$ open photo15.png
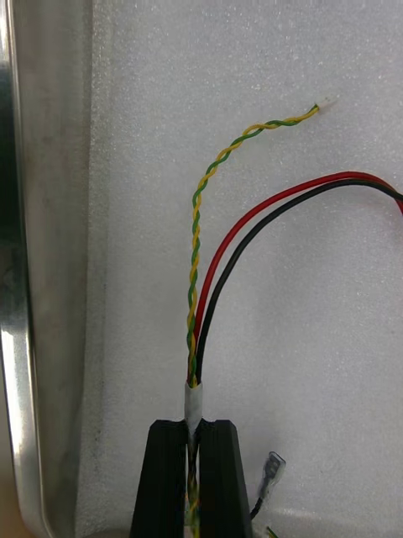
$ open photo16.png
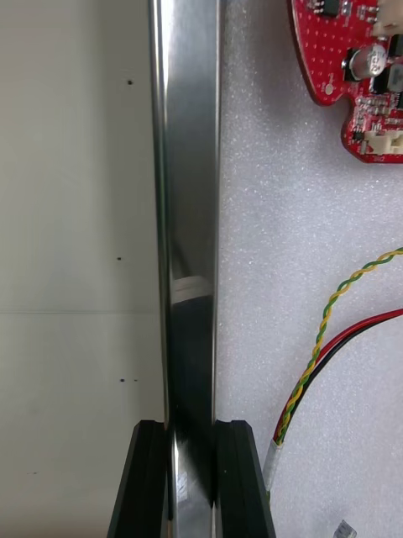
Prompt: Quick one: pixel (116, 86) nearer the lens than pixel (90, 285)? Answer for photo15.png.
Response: yes

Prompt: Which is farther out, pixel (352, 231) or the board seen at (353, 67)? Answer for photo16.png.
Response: pixel (352, 231)

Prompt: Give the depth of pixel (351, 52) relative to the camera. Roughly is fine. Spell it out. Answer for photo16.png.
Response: ten centimetres

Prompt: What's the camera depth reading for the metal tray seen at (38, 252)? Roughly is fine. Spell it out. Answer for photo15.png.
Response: ten centimetres

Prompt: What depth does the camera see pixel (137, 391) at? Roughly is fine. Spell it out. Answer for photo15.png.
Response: fourteen centimetres

